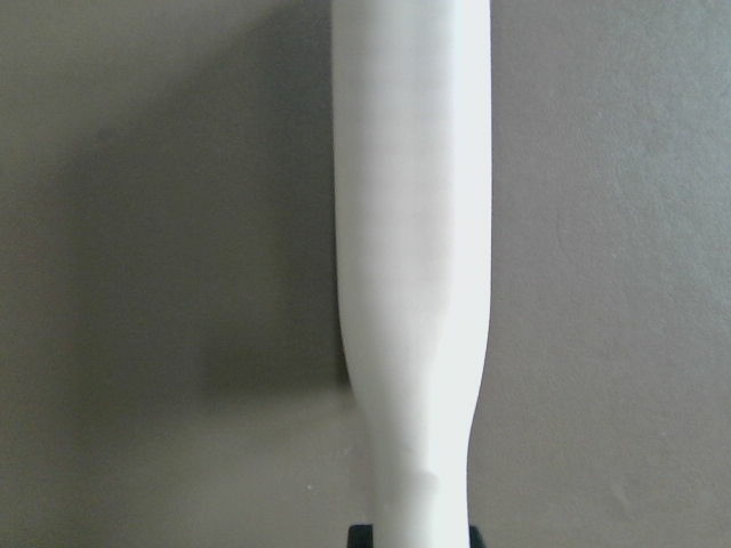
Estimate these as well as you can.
(1) What distance separates the spot at pixel (613, 94) from the camera?
[A] 95 millimeters
[B] 191 millimeters
[C] 381 millimeters
[D] 762 millimeters
Solution: B
(2) Find the depth of the spot at pixel (295, 61).
[A] 196 millimeters
[B] 300 millimeters
Solution: A
(3) Are the camera and the spot at pixel (252, 347) separated by more than 110 millimeters?
[A] Yes
[B] No
Solution: A
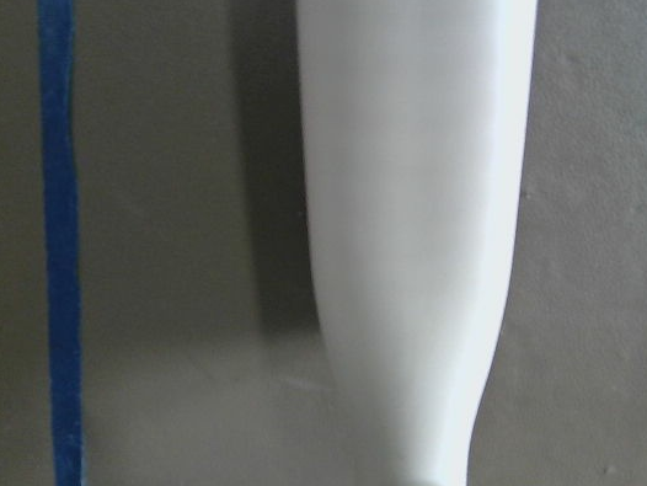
(4) What distance separates the spot at pixel (561, 436) from the camera?
[A] 114 millimeters
[B] 175 millimeters
Solution: B
(5) Find the depth of the spot at pixel (83, 300).
[A] 175 millimeters
[B] 265 millimeters
Solution: A
(6) Are the camera and the spot at pixel (400, 351) separated by more than 200 millimeters?
[A] No
[B] Yes
Solution: A
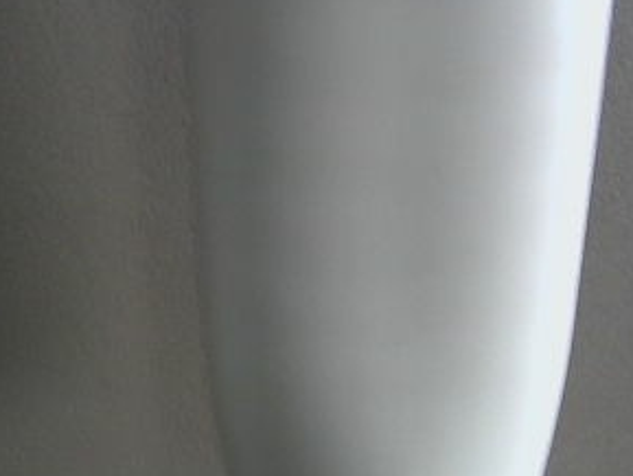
(7) What distance separates the spot at pixel (358, 66) from the camera?
[A] 102 millimeters
[B] 228 millimeters
[C] 152 millimeters
Solution: A
(8) Find the depth of the spot at pixel (312, 332).
[A] 23 millimeters
[B] 220 millimeters
[C] 103 millimeters
[D] 48 millimeters
Solution: C
(9) Are the camera and the spot at pixel (86, 288) separated by more than 400 millimeters?
[A] Yes
[B] No
Solution: B
